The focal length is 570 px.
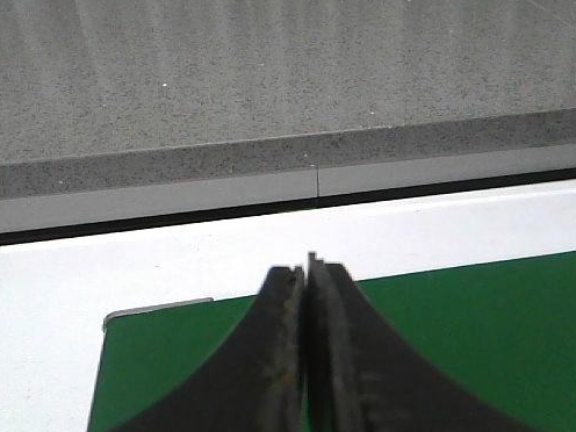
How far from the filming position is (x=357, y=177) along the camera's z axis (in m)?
0.615

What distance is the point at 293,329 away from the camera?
0.311ft

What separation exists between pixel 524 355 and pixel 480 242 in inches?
8.24

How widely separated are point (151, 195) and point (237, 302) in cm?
22.1

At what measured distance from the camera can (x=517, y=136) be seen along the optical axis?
592 mm

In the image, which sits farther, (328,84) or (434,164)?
(328,84)

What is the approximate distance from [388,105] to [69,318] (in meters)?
0.378

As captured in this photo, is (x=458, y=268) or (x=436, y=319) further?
(x=458, y=268)

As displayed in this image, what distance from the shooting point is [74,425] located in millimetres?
439

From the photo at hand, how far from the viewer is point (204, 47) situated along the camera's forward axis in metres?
0.774

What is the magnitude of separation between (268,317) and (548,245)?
530 millimetres

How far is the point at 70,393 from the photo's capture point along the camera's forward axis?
0.461 meters

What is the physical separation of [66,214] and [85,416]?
23.8cm

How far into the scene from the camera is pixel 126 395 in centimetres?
37.4

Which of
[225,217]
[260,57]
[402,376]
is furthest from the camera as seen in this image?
[260,57]

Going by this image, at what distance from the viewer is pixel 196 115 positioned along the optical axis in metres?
0.613

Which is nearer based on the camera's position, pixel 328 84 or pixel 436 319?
pixel 436 319

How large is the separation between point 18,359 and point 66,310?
0.058 metres

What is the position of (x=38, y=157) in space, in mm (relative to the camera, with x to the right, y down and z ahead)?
(-242, -58, 562)

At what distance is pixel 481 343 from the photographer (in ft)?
1.259

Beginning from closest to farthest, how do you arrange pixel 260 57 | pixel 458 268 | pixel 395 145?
pixel 458 268 → pixel 395 145 → pixel 260 57

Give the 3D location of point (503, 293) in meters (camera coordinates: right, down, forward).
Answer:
(0.156, 0.056, 0.417)

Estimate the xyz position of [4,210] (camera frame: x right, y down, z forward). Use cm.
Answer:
(-29.0, -0.6, 59.6)
